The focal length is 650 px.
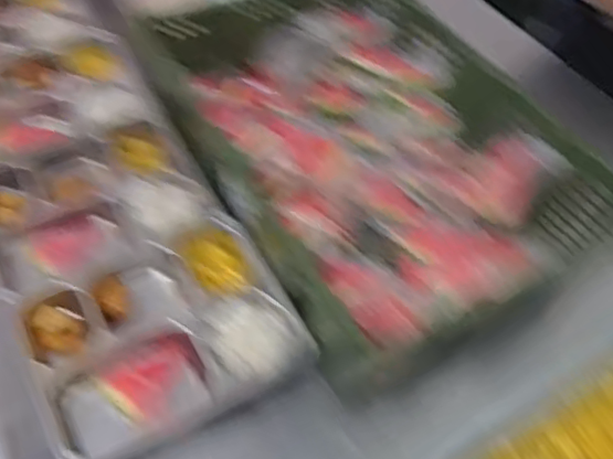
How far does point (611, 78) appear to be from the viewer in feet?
5.133

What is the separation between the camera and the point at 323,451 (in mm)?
684

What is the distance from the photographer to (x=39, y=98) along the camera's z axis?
91.2cm

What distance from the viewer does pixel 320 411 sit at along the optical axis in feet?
2.278

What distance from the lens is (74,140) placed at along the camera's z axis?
2.837ft

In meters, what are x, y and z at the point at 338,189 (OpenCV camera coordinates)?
(0.039, -0.052, 0.831)

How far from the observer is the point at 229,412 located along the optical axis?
660 mm

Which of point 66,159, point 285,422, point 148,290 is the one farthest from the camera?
point 66,159

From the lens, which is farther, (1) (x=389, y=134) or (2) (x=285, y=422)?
(1) (x=389, y=134)

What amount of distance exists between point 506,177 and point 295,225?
26.1 centimetres

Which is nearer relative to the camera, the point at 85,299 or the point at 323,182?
the point at 85,299

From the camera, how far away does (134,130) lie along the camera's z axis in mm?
882

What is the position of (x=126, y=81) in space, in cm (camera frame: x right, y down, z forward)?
(-26.7, -22.0, 93.2)

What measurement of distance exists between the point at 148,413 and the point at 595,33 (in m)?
1.320

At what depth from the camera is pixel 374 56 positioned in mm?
945

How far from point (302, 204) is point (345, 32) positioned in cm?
34.6

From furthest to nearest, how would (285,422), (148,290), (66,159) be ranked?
(66,159) > (148,290) > (285,422)

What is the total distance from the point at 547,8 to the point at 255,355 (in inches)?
49.39

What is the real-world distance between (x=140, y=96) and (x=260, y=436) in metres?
0.515

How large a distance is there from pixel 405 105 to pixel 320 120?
119mm

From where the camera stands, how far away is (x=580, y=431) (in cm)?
65.6

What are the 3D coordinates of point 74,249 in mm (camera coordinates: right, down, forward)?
(-290, 25, 784)

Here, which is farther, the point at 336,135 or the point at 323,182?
the point at 336,135
